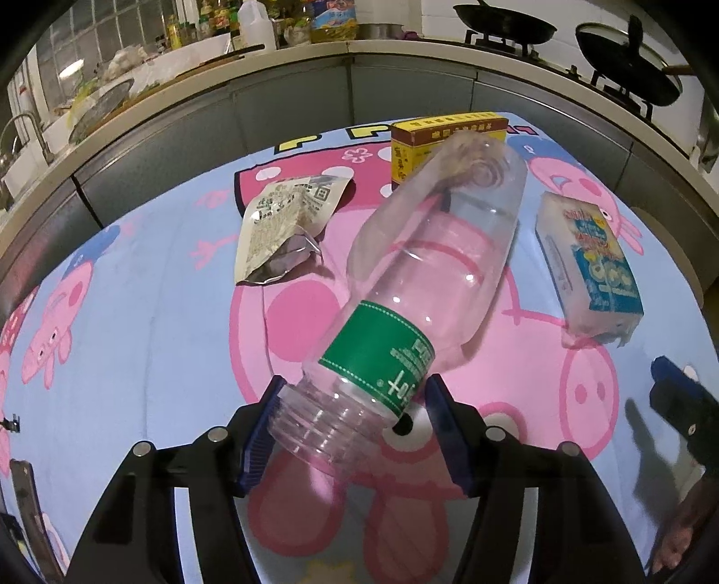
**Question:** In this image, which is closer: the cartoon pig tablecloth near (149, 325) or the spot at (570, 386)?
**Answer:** Looks like the spot at (570, 386).

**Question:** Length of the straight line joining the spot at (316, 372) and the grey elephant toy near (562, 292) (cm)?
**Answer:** I can't answer that: there isn't a grey elephant toy in the photo.

